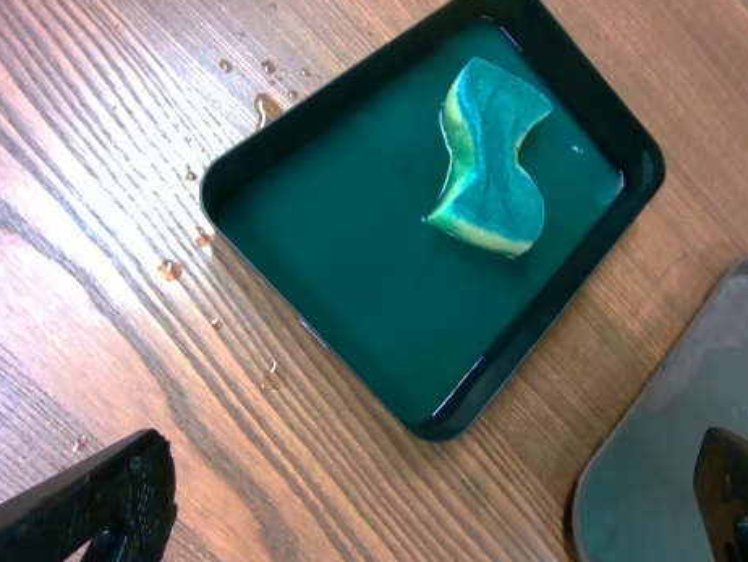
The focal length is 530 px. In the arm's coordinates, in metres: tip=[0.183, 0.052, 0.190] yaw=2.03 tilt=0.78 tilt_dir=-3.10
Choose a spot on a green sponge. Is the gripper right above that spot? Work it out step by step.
Green sponge: pixel (489, 211)
Going straight down, the gripper lands at: (290, 419)
Offset right in the image ~ 0.104 m
Offset up in the image ~ 0.122 m
Image right, in the arm's axes = (cos(yaw), sin(yaw)) = (cos(2.03), sin(2.03)) = (-0.443, 0.896)
Image up, in the arm's axes = (-sin(yaw), cos(yaw)) = (-0.896, -0.443)
Move = offset right * image right + offset up * image up = 0.104 * (-0.443, 0.896) + 0.122 * (-0.896, -0.443) = (-0.155, 0.039) m
New position = tip + move = (0.183, 0.052) + (-0.155, 0.039) = (0.028, 0.091) m
Distance to move = sqrt((-0.155)**2 + 0.039**2) = 0.160 m
Lined up (within 0.02 m)? 0.160 >= 0.02, so no
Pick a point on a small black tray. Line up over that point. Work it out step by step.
Small black tray: pixel (501, 2)
Going straight down, the gripper lands at: (290, 419)
Offset right in the image ~ 0.117 m
Offset up in the image ~ 0.278 m
Image right, in the arm's axes = (cos(yaw), sin(yaw)) = (cos(2.03), sin(2.03)) = (-0.443, 0.896)
Image up, in the arm's axes = (-sin(yaw), cos(yaw)) = (-0.896, -0.443)
Move = offset right * image right + offset up * image up = 0.117 * (-0.443, 0.896) + 0.278 * (-0.896, -0.443) = (-0.301, -0.018) m
New position = tip + move = (0.183, 0.052) + (-0.301, -0.018) = (-0.118, 0.034) m
Distance to move = sqrt((-0.301)**2 + (-0.018)**2) = 0.302 m
Lined up before the move (within 0.02 m)? 0.302 >= 0.02, so no
